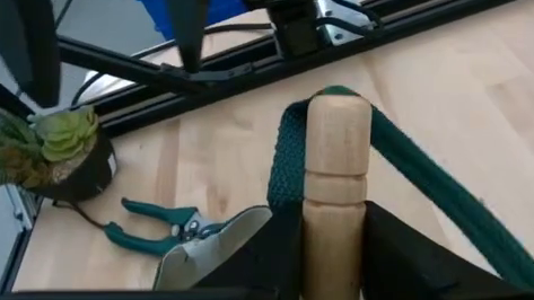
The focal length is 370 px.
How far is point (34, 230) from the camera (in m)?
0.417
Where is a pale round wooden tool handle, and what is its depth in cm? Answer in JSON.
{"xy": [340, 113], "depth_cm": 8.8}
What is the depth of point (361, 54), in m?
0.434
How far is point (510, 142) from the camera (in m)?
0.309
